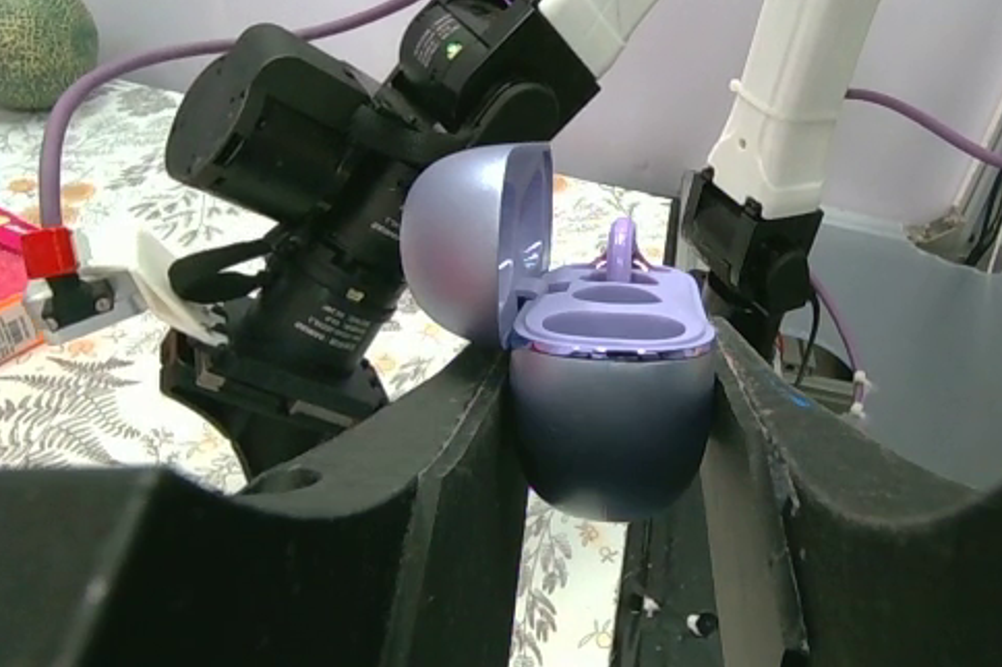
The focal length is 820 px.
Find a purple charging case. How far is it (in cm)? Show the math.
Pixel: (609, 336)
Edges: (469, 152), (680, 492)
Size in the image = sqrt((680 - 469)^2 + (492 - 152)^2) = 400 px
Actual size: about 5.2 cm
Distance = focal length * actual size / size in the image = 820 * 5.2 / 400 = 10.7 cm
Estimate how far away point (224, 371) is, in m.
0.336
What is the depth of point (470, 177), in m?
0.102
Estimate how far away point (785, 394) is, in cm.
10.2
